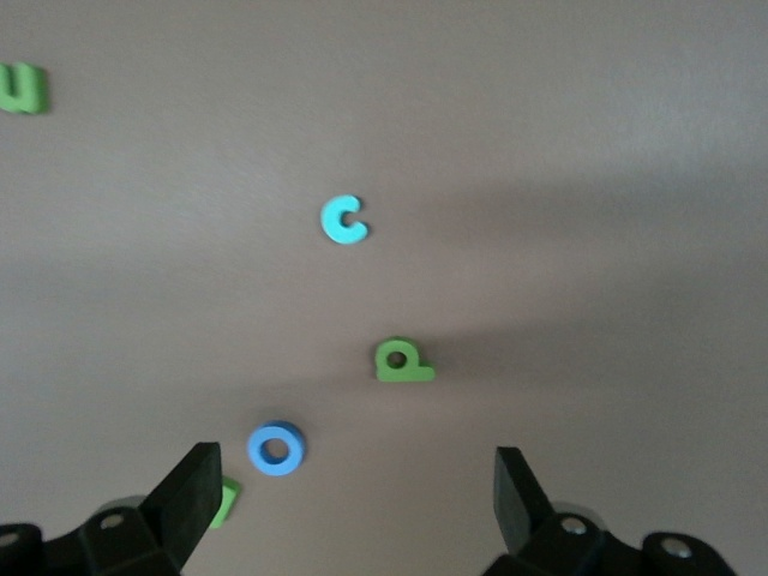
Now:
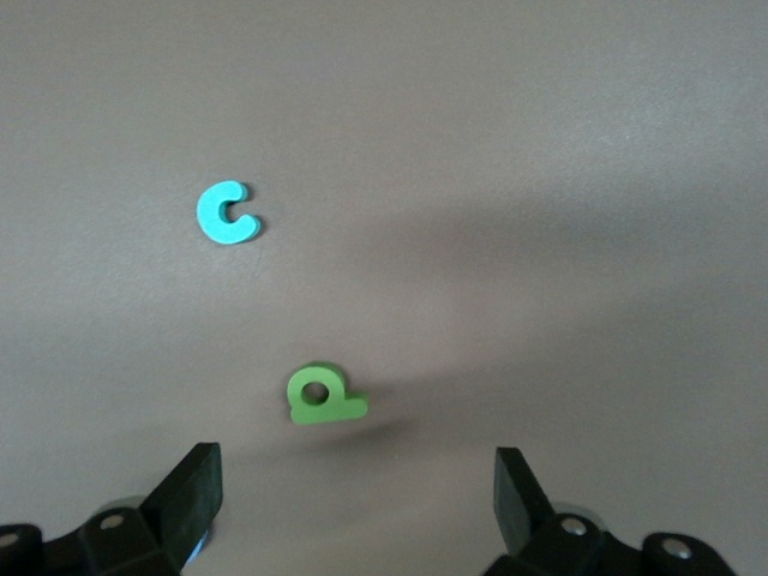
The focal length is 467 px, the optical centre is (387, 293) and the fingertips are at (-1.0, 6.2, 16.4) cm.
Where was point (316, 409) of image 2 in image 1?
[396, 371]
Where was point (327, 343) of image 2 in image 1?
[409, 322]
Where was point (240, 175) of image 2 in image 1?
[355, 191]
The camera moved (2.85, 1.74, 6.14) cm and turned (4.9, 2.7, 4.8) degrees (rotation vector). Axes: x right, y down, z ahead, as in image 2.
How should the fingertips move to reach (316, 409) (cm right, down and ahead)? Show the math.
In image 1: (396, 371)
Lens distortion: small
With the camera's turn undone = (396, 371) rotated by (-4.9, -2.7, -4.8) degrees = (382, 413)
Shift in x = 382 - 316 = 66 px
Pixels from centre = 382 - 387 = -5 px
Depth = (focal length · move right - pixels from centre · move ahead) / shift = (467 · 2.85 - (-5) · 6.14) / 66 = (1330.95 - (-30.7)) / 66 = 1361.65 / 66 = 20.6 cm
Right of the camera = (x - centre x) · depth / focal length = (316 - 387) · 20.6 / 467 = -3.1 cm
Down from the camera = (y - centre y) · depth / focal length = (409 - 293) · 20.6 / 467 = 5.1 cm
From the fingertips = (right, down, depth) - fingertips = (-3.1, 5.1, 20.6) - (-1.0, 6.2, 16.4) = (-2.1, -1.1, 4.2) cm
Is that point where the fingertips would close? no
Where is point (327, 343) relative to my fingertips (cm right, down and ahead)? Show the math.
In image 1: (409, 322)
Lens distortion: small
With the camera's turn undone = (409, 322) rotated by (-4.9, -2.7, -4.8) degrees = (391, 361)
Shift in x = 391 - 327 = 64 px
Pixels from centre = 391 - 387 = 4 px
Depth = (focal length · move right - pixels from centre · move ahead) / shift = (467 · 2.85 - 4 · 6.14) / 64 = (1330.95 - 24.56) / 64 = 1306.39 / 64 = 20.4 cm
Right of the camera = (x - centre x) · depth / focal length = (327 - 387) · 20.4 / 467 = -2.6 cm
Down from the camera = (y - centre y) · depth / focal length = (343 - 293) · 20.4 / 467 = 2.2 cm
From the fingertips = (right, down, depth) - fingertips = (-2.6, 2.2, 20.4) - (-1.0, 6.2, 16.4) = (-1.6, -4.0, 4.0) cm
Is that point where the fingertips would close? no
